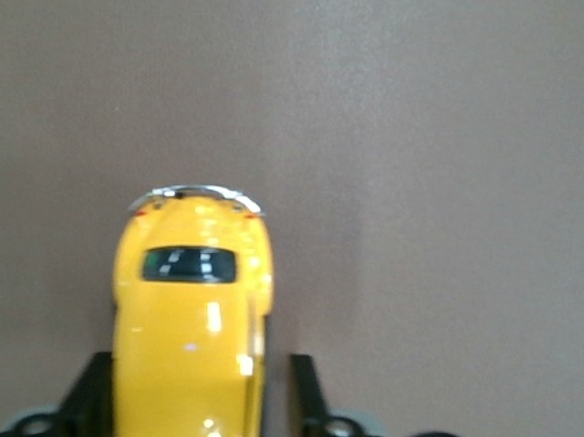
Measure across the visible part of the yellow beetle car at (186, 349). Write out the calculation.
Actual span: about 3.9 cm
Edge pixels: (113, 349), (262, 351)
Span in pixels = sqrt((262 - 113)^2 + (351 - 349)^2) = 149 px
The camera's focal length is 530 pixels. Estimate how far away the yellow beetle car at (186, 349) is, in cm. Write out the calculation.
Depth = focal length * actual span / span in pixels = 530 * 3.9 / 149 = 13.9 cm
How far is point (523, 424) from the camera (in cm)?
17.0
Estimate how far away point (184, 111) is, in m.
0.175
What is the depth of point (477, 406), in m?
0.170
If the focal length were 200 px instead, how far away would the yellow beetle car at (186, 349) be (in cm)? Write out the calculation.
Depth = focal length * actual span / span in pixels = 200 * 3.9 / 149 = 5.2 cm
